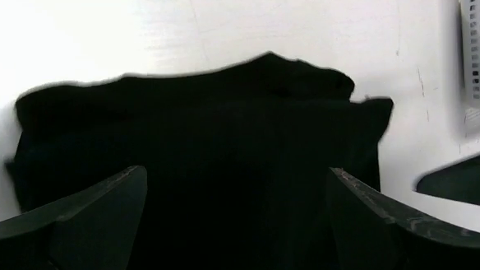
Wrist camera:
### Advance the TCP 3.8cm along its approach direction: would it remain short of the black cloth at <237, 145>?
Yes.

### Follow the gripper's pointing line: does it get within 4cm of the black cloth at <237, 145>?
No.

